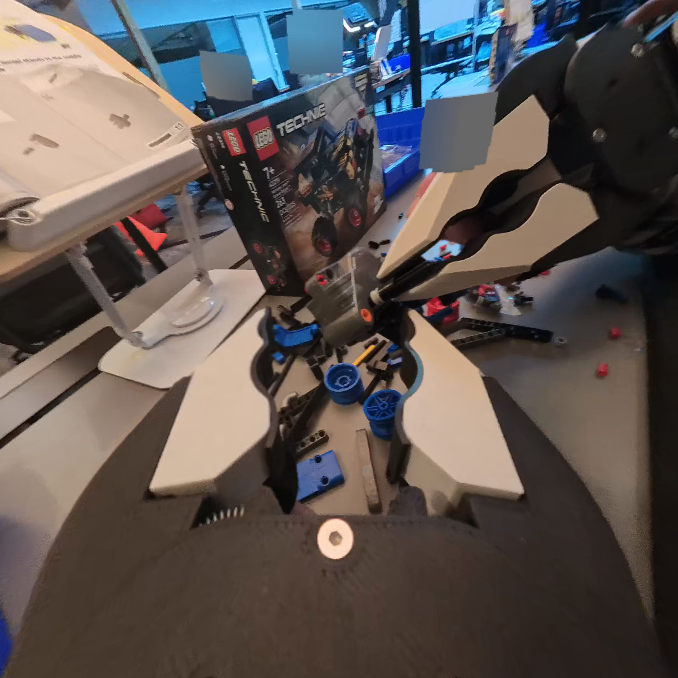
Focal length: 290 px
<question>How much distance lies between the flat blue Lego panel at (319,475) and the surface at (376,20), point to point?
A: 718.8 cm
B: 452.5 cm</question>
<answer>A</answer>
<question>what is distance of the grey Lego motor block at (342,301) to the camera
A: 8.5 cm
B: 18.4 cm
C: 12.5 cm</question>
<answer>C</answer>
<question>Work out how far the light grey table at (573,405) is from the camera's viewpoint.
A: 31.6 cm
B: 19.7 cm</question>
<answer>B</answer>
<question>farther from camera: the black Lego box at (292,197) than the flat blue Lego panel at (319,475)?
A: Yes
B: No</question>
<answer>A</answer>
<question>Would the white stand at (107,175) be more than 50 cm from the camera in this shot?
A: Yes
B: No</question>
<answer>B</answer>
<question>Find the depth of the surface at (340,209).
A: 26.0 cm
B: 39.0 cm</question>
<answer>B</answer>
